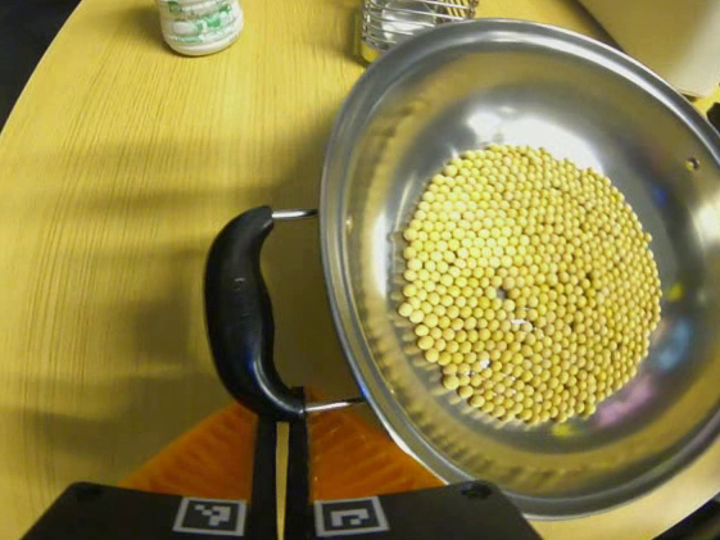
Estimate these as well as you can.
At which pixel can you see the steel pot, and how far away, in inches? Answer "n/a" if you can't see it.
=> column 488, row 82, 8.2in
15in — is the point at column 64, row 308 closer than that to the camera?
=> Yes.
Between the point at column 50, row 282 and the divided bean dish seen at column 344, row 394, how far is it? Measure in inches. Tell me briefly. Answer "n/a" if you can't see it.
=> n/a
What's the distance from my viewpoint to the point at column 203, row 357? Measure in inches. Tell me briefly.
=> Approximately 7.1in.
